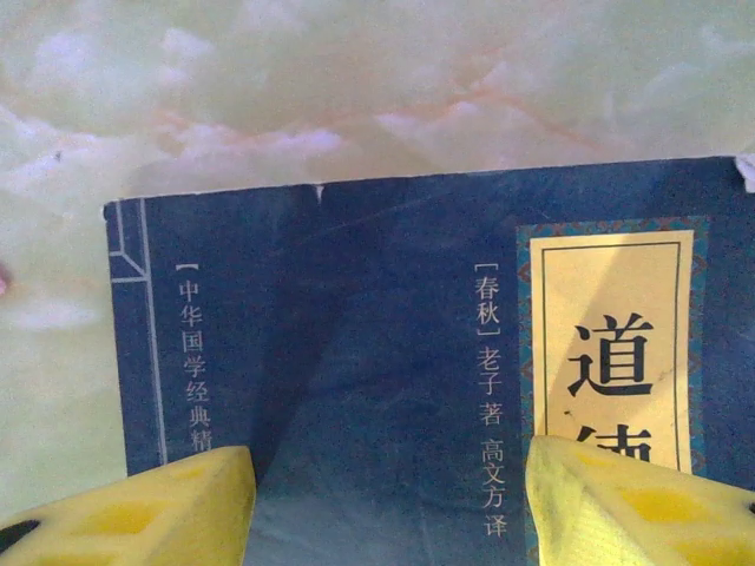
- camera depth of the blue book (inches): 3.7
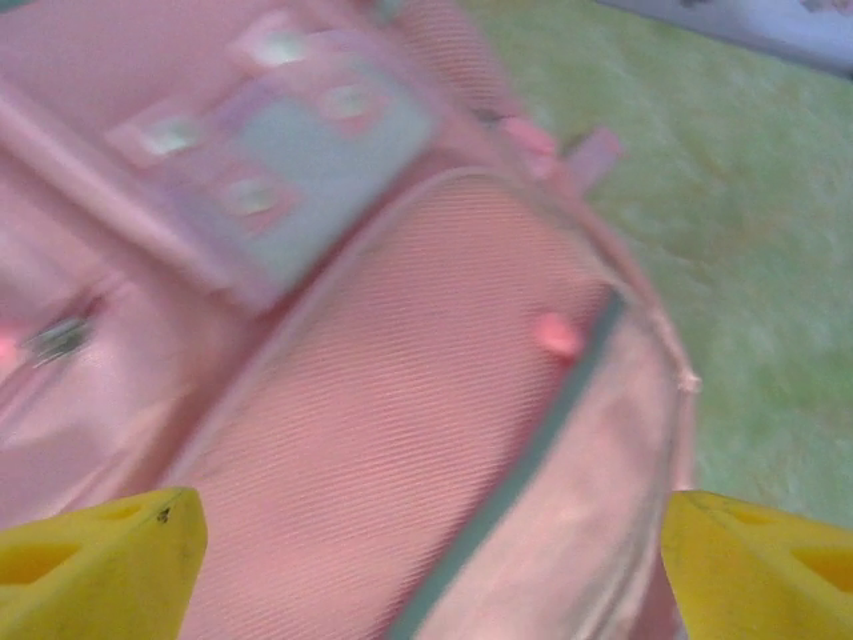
- camera depth of the backpack at (315, 290) (inches): 7.5
